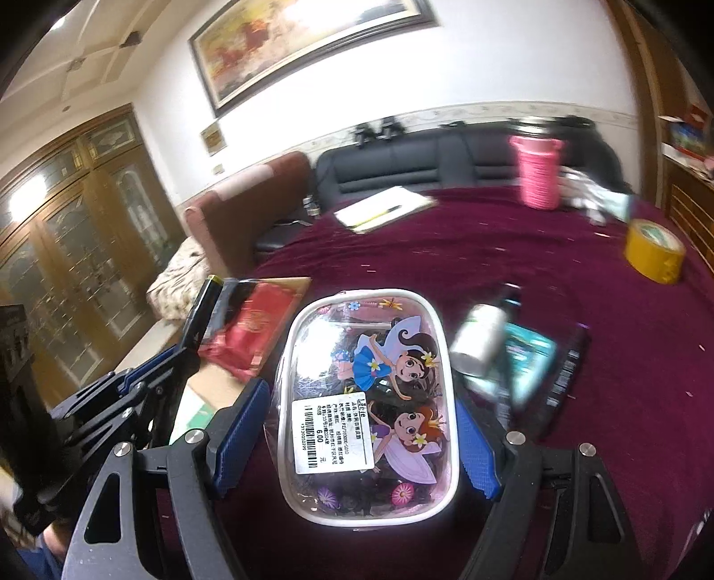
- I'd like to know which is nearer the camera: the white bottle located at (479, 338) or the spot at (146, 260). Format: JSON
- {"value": "white bottle located at (479, 338)"}
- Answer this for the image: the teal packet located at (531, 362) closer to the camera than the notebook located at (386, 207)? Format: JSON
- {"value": true}
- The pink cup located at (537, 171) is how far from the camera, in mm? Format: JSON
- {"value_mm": 379}
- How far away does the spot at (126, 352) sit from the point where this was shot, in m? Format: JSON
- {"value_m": 2.200}
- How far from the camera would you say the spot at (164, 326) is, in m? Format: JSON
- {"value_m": 2.355}
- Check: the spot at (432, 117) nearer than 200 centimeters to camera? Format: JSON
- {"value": true}
